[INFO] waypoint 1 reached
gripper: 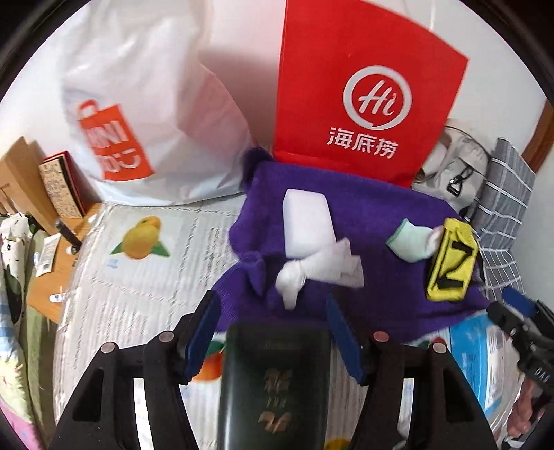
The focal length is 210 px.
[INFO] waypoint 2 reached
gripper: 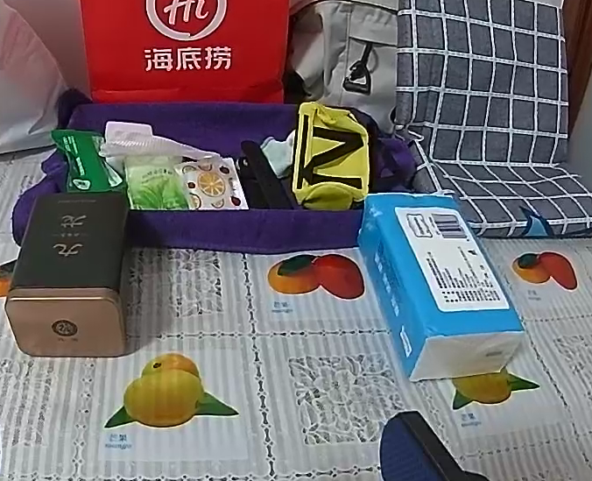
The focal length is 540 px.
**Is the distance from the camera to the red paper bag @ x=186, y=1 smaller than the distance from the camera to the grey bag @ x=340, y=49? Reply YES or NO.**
YES

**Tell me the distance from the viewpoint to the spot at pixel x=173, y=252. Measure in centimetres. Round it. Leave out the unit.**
46

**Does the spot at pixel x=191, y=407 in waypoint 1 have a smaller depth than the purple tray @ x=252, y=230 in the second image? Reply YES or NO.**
YES

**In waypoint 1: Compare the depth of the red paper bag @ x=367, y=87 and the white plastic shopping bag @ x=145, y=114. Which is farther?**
red paper bag

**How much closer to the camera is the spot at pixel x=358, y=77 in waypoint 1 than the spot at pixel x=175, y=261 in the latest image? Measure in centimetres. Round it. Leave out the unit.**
29

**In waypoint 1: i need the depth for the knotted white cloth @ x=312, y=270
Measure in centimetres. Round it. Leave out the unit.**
20

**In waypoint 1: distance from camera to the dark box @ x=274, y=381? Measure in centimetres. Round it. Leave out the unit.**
12

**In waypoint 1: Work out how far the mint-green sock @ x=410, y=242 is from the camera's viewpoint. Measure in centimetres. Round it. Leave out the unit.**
25

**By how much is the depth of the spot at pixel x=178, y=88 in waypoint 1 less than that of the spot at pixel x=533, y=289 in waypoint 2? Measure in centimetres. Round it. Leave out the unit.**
37

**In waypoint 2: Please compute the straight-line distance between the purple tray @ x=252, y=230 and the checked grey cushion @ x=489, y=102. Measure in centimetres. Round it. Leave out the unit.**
35

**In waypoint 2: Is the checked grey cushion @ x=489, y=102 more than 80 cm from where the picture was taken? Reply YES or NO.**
NO

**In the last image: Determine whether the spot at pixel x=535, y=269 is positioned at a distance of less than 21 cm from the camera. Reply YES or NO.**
NO

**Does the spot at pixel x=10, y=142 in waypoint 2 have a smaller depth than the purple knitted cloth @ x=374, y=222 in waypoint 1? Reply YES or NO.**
NO

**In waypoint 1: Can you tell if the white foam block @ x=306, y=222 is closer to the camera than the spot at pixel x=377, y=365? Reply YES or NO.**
NO

